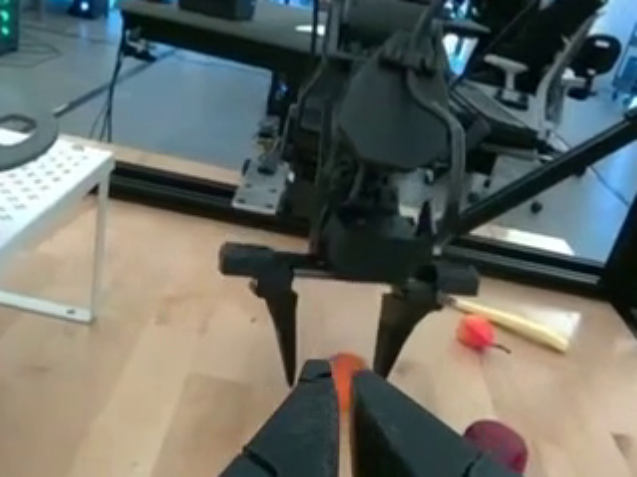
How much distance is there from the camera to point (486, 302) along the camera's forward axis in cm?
67.6

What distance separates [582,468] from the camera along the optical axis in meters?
0.459

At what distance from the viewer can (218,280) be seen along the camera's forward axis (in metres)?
0.595

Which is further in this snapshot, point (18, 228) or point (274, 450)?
point (18, 228)

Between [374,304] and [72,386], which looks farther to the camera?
[374,304]

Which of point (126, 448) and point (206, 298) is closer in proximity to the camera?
point (126, 448)

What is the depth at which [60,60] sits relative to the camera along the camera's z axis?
15.362 ft

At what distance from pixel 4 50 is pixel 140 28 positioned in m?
4.065

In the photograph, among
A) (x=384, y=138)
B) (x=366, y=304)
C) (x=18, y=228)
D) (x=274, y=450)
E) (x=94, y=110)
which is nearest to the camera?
(x=274, y=450)

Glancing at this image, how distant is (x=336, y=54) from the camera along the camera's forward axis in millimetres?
426

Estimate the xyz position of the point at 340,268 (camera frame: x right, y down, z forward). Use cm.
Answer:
(1.3, 1.9, 40.8)

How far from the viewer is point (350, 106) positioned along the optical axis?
367 mm

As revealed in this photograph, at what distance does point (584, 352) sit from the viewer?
618 millimetres

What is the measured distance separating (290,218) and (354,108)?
0.368m

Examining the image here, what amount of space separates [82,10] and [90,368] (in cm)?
595.0

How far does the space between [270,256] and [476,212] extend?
0.352 metres

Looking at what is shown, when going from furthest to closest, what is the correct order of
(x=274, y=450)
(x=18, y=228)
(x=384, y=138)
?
(x=384, y=138) > (x=18, y=228) > (x=274, y=450)

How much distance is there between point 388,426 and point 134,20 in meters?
1.231

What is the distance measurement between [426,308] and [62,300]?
0.289 m

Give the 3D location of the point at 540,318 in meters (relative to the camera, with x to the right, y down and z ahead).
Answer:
(0.224, 0.082, 0.666)

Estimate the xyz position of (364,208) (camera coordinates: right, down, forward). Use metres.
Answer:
(0.028, -0.018, 0.407)

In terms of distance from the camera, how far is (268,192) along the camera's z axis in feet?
2.500

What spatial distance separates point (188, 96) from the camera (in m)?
4.427
